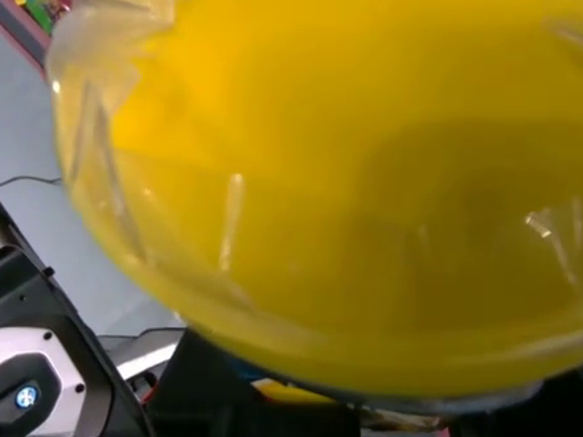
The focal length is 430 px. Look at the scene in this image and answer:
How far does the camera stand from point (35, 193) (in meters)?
1.41

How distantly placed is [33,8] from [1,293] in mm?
821

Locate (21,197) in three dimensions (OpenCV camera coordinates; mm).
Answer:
(-852, -67, 1412)

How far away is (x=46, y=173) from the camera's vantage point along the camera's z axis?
1.42m

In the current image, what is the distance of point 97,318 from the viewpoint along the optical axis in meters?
1.34

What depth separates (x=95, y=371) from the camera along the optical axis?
396 mm

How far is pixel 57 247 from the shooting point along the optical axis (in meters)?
1.38

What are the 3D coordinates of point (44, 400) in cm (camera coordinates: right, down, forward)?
(-21.6, 16.0, 39.0)

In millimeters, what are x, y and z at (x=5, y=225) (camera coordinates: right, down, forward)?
(-297, 7, 466)

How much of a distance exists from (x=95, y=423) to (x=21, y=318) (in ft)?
0.43

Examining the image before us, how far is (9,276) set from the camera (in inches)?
17.49

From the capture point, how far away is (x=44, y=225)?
1396 millimetres

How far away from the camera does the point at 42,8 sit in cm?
98.2

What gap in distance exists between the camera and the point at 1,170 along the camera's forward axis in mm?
1425
